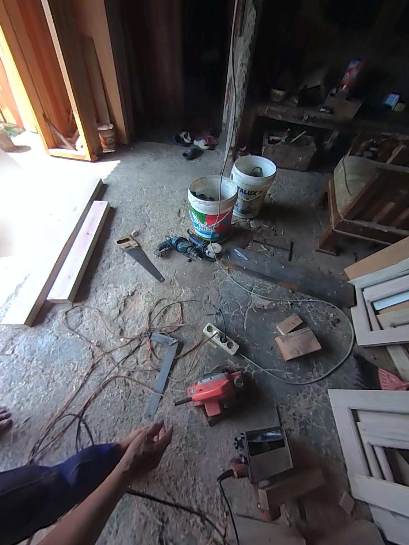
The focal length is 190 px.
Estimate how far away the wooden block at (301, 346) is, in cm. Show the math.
Opposite edges: (279, 349), (316, 337)
Physical span ≈ 20.4 cm
Apparent span = √((316 - 279)² + (349 - 337)²) = 39 px
Distance from the camera = focal length · physical span / apparent span = 190 · 20.4 / 39 = 99.4 cm
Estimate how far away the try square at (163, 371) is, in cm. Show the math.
Opposite edges: (158, 333), (152, 419)
Physical span ≈ 42.2 cm
Apparent span = √((158 - 152)² + (419 - 333)²) = 86 px
Distance from the camera = focal length · physical span / apparent span = 190 · 42.2 / 86 = 93.2 cm
